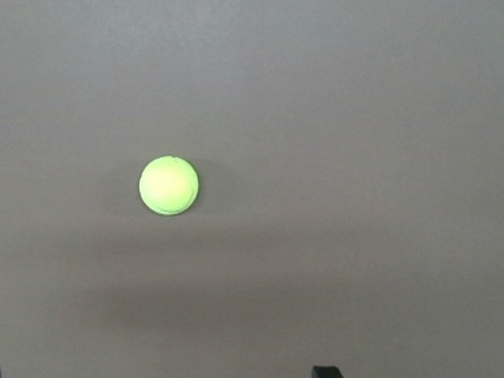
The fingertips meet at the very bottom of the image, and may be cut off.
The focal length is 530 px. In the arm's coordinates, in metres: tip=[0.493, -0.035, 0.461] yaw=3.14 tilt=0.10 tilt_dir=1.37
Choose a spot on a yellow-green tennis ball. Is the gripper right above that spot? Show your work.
Yellow-green tennis ball: at (170, 180)
Spot straight below the gripper: (189, 160)
Error right in the picture ≈ -0.021 m
Error up in the picture ≈ -0.018 m
Picture right, in the arm's axes = (cos(yaw), sin(yaw)) = (cos(3.14), sin(3.14)) = (-1.000, 0.002)
Picture up, in the arm's axes = (-sin(yaw), cos(yaw)) = (-0.002, -1.000)
Move = error right × picture right + error up × picture up = -0.021 × (-1.000, 0.002) + (-0.018) × (-0.002, -1.000) = (0.021, 0.018) m
Goal = tip + move = (0.493, -0.035) + (0.021, 0.018) = (0.514, -0.017) m
Length of the move = √(0.021² + 0.018²) = 0.028 m
Lined up (within 0.02 m)? 0.028 ≥ 0.02, so no
